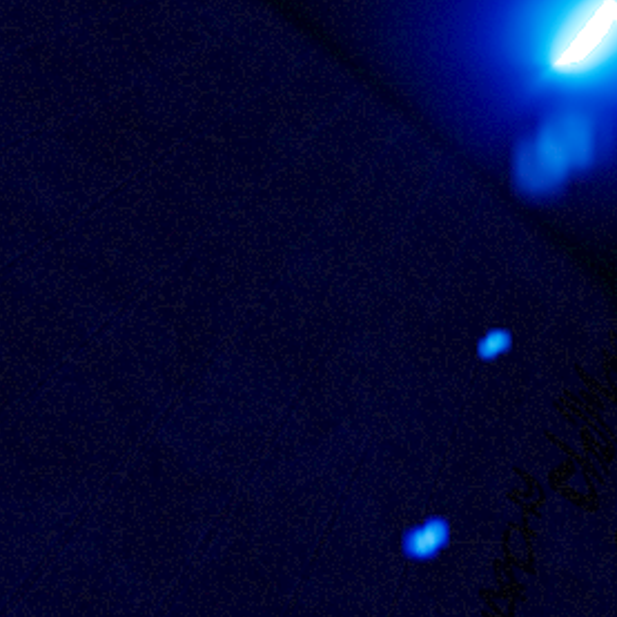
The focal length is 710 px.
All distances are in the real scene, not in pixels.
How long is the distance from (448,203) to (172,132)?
1.86 m

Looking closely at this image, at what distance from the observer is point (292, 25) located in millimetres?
5352

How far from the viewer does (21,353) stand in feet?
9.06

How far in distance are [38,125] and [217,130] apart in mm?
915

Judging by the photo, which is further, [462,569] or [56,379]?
[462,569]

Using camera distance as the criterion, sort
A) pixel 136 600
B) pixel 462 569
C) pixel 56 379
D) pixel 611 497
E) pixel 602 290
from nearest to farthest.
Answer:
pixel 136 600
pixel 56 379
pixel 462 569
pixel 611 497
pixel 602 290

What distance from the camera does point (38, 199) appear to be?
3.27m

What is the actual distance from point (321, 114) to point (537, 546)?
117 inches

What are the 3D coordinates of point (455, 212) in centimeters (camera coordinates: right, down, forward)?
(102, -63, 488)

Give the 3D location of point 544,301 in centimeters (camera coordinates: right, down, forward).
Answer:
(162, -5, 473)

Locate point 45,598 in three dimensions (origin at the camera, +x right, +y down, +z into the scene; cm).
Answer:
(-76, 88, 223)

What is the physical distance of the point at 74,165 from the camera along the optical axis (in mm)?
3492

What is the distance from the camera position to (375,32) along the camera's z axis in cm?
525

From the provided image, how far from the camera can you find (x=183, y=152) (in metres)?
3.90

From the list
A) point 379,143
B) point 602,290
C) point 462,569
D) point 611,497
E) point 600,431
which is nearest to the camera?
point 462,569

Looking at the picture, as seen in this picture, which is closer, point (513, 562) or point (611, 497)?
point (513, 562)

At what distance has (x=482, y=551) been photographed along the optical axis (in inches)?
120

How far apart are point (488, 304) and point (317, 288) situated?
1256mm

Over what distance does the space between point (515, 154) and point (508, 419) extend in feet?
7.59

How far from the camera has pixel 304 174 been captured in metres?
4.29

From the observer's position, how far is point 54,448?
2.57m

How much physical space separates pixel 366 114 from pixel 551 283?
5.57ft

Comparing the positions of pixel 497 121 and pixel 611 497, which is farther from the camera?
pixel 497 121
